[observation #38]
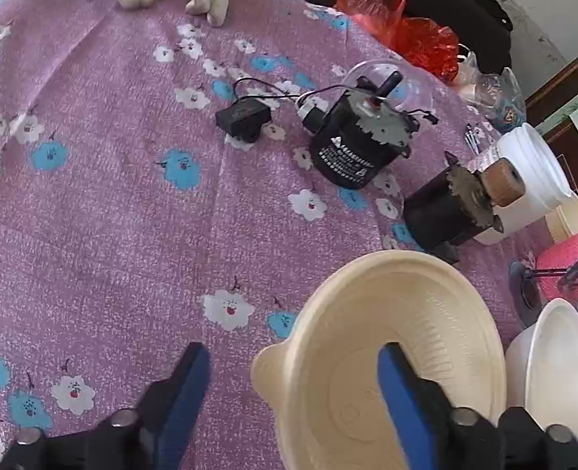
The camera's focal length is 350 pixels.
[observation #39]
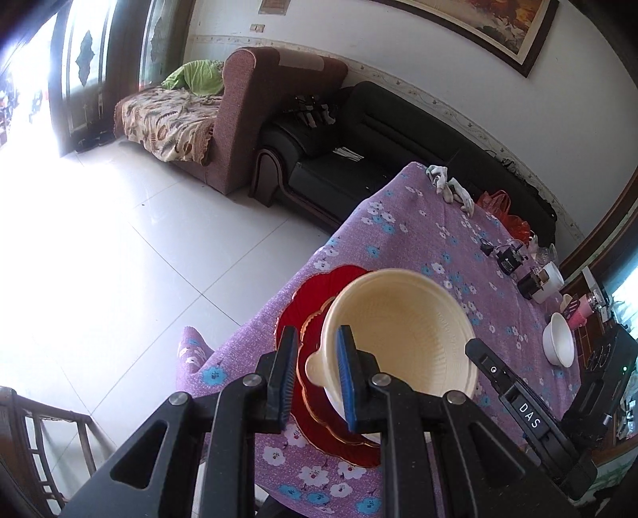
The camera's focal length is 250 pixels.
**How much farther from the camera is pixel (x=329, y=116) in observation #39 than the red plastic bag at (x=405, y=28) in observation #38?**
18.1 inches.

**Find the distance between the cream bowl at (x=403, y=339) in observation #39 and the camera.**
7.4 inches.

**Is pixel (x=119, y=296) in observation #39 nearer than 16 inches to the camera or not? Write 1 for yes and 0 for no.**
0

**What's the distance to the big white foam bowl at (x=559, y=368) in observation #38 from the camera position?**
9.8 inches.

